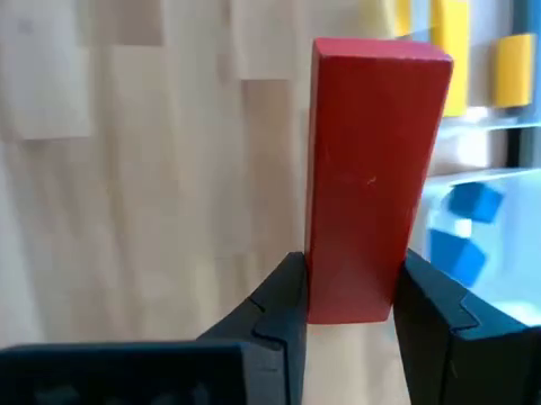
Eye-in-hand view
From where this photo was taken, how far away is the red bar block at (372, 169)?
7.7 cm

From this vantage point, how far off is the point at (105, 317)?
23.7 cm

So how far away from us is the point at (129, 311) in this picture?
24.1 cm

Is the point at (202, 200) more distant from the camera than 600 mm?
no

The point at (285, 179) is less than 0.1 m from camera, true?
no

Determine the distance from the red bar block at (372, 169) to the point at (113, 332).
22.1 cm

